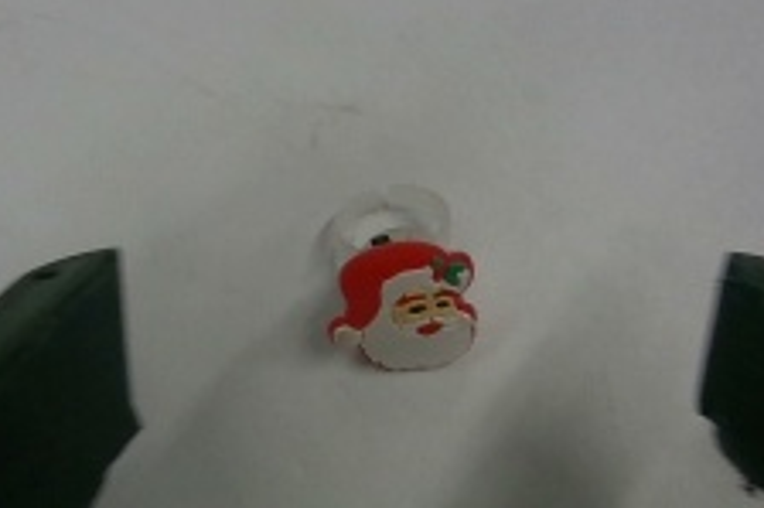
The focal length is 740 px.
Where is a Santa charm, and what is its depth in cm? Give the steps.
Position in the image: (404, 322)
Endpoints: (339, 279), (472, 279)
Span in pixels = 472 − 339 = 133 px
Real span ≈ 1.9 cm
Depth = focal length × real span / span in pixels = 740 × 1.9 / 133 = 10.6 cm
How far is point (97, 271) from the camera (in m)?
0.088
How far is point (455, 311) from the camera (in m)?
0.113
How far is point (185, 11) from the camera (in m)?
0.159
